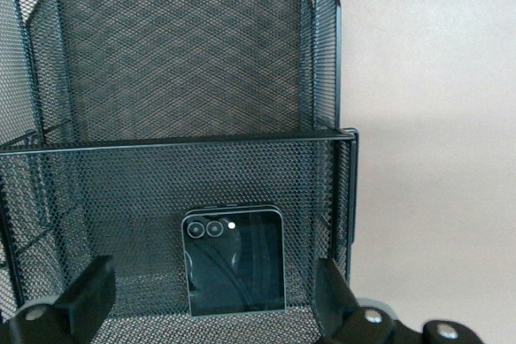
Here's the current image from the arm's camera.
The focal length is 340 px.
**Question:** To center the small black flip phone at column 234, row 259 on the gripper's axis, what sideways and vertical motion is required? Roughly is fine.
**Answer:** right: 1 cm, then down: 3 cm

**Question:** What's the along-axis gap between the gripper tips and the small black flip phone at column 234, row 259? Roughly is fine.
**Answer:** 8 cm

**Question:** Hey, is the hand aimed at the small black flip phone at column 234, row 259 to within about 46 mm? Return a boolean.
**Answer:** true

